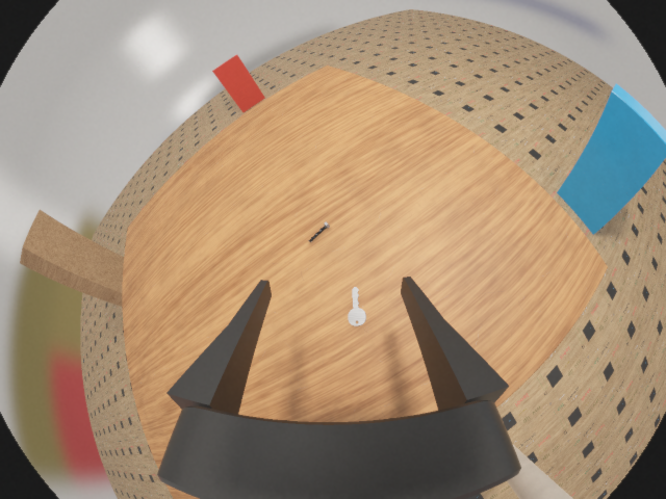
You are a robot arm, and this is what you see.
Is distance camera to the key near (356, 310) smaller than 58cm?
Yep.

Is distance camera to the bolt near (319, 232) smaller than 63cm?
Yep.

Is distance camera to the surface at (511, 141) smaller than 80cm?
Nope.

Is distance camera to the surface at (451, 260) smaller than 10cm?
Nope.

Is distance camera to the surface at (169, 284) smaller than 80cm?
Yep.

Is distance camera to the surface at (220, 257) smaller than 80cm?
Yep.

